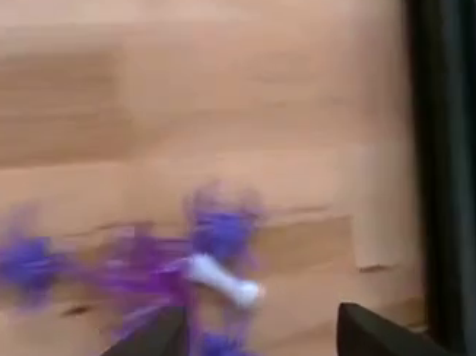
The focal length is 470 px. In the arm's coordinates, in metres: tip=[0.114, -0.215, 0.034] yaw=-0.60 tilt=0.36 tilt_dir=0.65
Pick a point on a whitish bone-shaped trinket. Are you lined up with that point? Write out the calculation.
Whitish bone-shaped trinket: at (225, 282)
Going straight down, the gripper lands at: (239, 294)
Gap right in the picture ~ -0.004 m
Gap up in the picture ~ 0.004 m
Picture right, in the arm's axes = (cos(yaw), sin(yaw)) = (cos(-0.60), sin(-0.60)) = (0.825, -0.565)
Picture up, in the arm's axes = (-sin(yaw), cos(yaw)) = (0.565, 0.825)
Move = gap right * picture right + gap up * picture up = -0.004 * (0.825, -0.565) + 0.004 * (0.565, 0.825) = (-0.001, 0.006) m
New position = tip + move = (0.114, -0.215) + (-0.001, 0.006) = (0.113, -0.209) m
Length of the move = sqrt((-0.001)**2 + 0.006**2) = 0.006 m
Lined up (within 0.02 m)? 0.006 < 0.02, so yes
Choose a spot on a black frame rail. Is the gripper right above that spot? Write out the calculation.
Black frame rail: at (456, 153)
Going straight down, the gripper lands at: (239, 294)
Gap right in the picture ~ 0.071 m
Gap up in the picture ~ 0.046 m
Picture right, in the arm's axes = (cos(yaw), sin(yaw)) = (cos(-0.60), sin(-0.60)) = (0.825, -0.565)
Picture up, in the arm's axes = (-sin(yaw), cos(yaw)) = (0.565, 0.825)
Move = gap right * picture right + gap up * picture up = 0.071 * (0.825, -0.565) + 0.046 * (0.565, 0.825) = (0.085, -0.002) m
New position = tip + move = (0.114, -0.215) + (0.085, -0.002) = (0.199, -0.217) m
Length of the move = sqrt(0.085**2 + (-0.002)**2) = 0.085 m
Lined up (within 0.02 m)? 0.085 >= 0.02, so no
